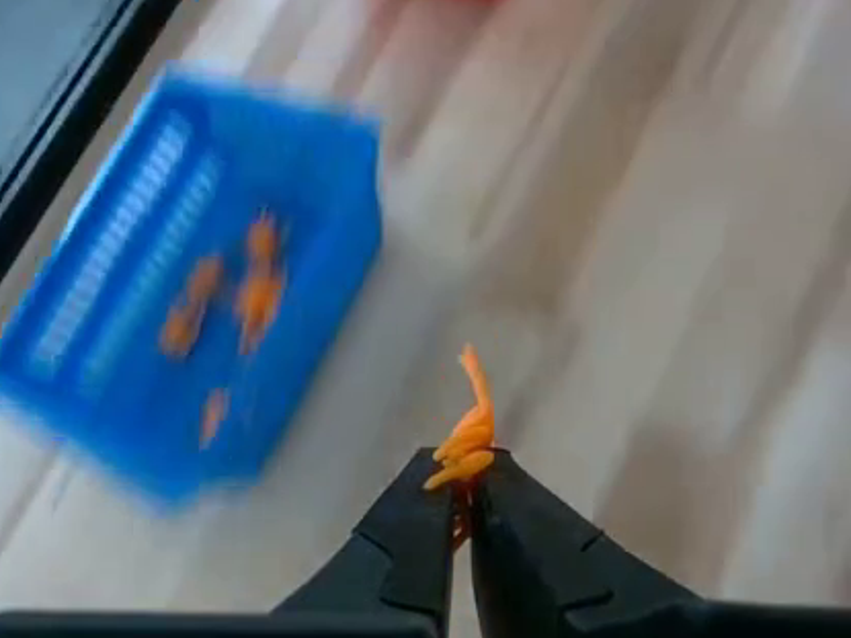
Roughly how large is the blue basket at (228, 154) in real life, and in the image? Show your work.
Physical size ≈ 15.2 cm
Opposite edges: (99, 457), (305, 105)
Size in pixels = √((305 − 99)² + (457 − 105)²) = 408 px
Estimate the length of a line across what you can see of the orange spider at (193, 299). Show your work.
Physical size ≈ 4.9 cm
Opposite edges: (170, 354), (213, 256)
Size in pixels = √((213 − 170)² + (354 − 256)²) = 107 px
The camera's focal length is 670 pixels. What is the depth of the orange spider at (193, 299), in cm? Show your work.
Distance from the camera = focal length × physical size ÷ size in pixels = 670 × 4.9 ÷ 107 = 30.7 cm
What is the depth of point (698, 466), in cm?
22.6
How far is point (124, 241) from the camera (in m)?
0.286
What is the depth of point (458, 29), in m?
0.312
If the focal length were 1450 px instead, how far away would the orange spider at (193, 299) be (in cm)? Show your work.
Distance from the camera = focal length × physical size ÷ size in pixels = 1450 × 4.9 ÷ 107 = 66.4 cm
